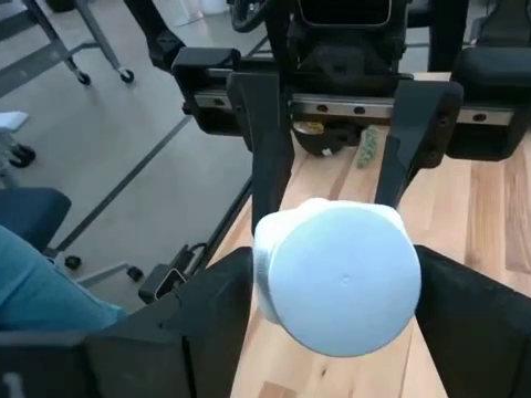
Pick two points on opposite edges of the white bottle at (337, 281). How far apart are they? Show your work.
Actual size: about 4.0 cm
Opposite edges: (337, 201), (337, 356)
Apparent size = 356 - 201 = 155 px
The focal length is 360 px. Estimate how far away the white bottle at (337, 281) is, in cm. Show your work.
Distance from the camera = focal length * actual size / apparent size = 360 * 4.0 / 155 = 9.3 cm
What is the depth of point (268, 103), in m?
0.178
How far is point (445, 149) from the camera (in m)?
0.184
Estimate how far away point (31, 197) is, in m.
1.124
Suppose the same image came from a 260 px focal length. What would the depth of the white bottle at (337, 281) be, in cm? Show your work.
Distance from the camera = focal length * actual size / apparent size = 260 * 4.0 / 155 = 6.7 cm
